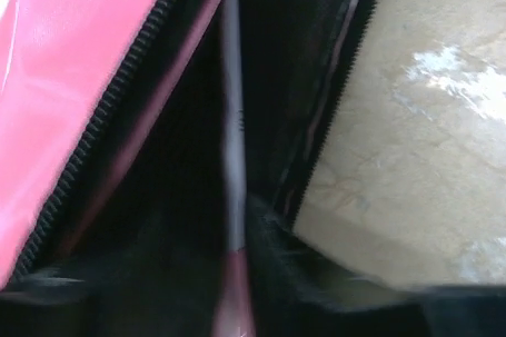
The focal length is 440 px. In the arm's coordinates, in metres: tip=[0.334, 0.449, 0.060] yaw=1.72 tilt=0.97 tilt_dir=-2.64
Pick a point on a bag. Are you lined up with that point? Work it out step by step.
Bag: pixel (102, 260)
Going straight down, the gripper lands at: (198, 204)
Error right in the picture ≈ 0.011 m (measured parallel to the ground, though from here the point appears left of the landing spot)
Error up in the picture ≈ -0.005 m
Picture right, in the arm's axes = (cos(yaw), sin(yaw)) = (cos(1.72), sin(1.72)) = (-0.149, 0.989)
Picture up, in the arm's axes = (-sin(yaw), cos(yaw)) = (-0.989, -0.149)
Move = error right × picture right + error up × picture up = 0.011 × (-0.149, 0.989) + (-0.005) × (-0.989, -0.149) = (0.003, 0.012) m
Goal = tip + move = (0.334, 0.449) + (0.003, 0.012) = (0.337, 0.461) m
Length of the move = √(0.003² + 0.012²) = 0.012 m
Lined up (within 0.02 m)? 0.012 < 0.02, so yes
